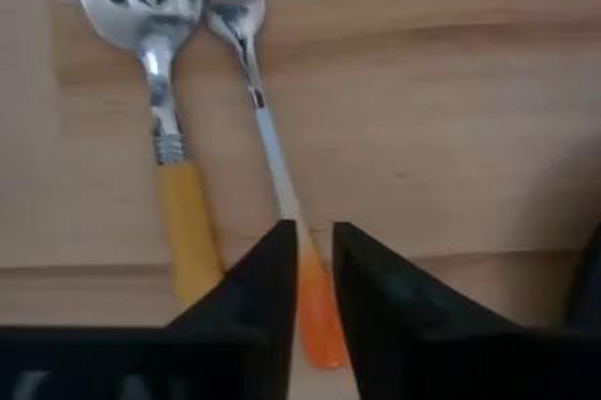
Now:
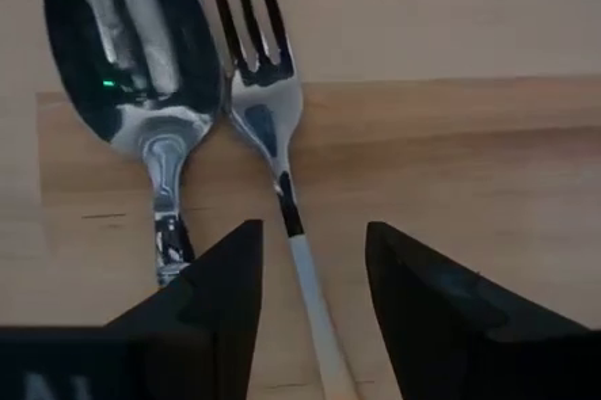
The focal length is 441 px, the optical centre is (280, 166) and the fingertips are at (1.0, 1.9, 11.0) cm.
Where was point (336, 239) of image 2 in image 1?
[296, 116]
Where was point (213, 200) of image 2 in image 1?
[197, 86]
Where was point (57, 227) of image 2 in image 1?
[71, 113]
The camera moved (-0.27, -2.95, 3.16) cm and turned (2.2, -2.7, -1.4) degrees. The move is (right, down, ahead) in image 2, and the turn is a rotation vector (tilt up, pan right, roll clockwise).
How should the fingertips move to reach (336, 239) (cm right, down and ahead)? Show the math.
In image 1: (296, 116)
Lens distortion: small
With the camera's turn undone = (296, 116) rotated by (-2.2, 2.7, 1.4) degrees = (318, 134)
Disparity in y = 134 - 239 = -105 px
Pixels from centre = 134 - 166 = -32 px
Depth = (focal length * move down - pixels from centre * move ahead) / disparity = (441 * (-2.95) - (-32) * 3.16) / (-105) = (-1300.95 - (-101.12)) / (-105) = -1199.83 / (-105) = 11.4 cm
Right of the camera = (x - centre x) * depth / focal length = (336 - 280) * 11.4 / 441 = 1.4 cm
Down from the camera = (y - centre y) * depth / focal length = (239 - 166) * 11.4 / 441 = 1.9 cm
Offset = (right, down, depth) - fingertips = (1.4, 1.9, 11.4) - (1.0, 1.9, 11.0) = (0.4, 0.0, 0.4) cm
Between the fingers? yes
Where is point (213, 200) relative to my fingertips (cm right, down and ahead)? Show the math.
In image 1: (197, 86)
Lens distortion: small
With the camera's turn undone = (197, 86) rotated by (-2.2, 2.7, 1.4) degrees = (221, 102)
Disparity in y = 102 - 200 = -98 px
Pixels from centre = 102 - 166 = -64 px
Depth = (focal length * move down - pixels from centre * move ahead) / disparity = (441 * (-2.95) - (-64) * 3.16) / (-98) = (-1300.95 - (-202.24)) / (-98) = -1098.71 / (-98) = 11.2 cm
Right of the camera = (x - centre x) * depth / focal length = (213 - 280) * 11.2 / 441 = -1.7 cm
Down from the camera = (y - centre y) * depth / focal length = (200 - 166) * 11.2 / 441 = 0.9 cm
Offset = (right, down, depth) - fingertips = (-1.7, 0.9, 11.2) - (1.0, 1.9, 11.0) = (-2.7, -1.0, 0.2) cm
Between the fingers? maybe
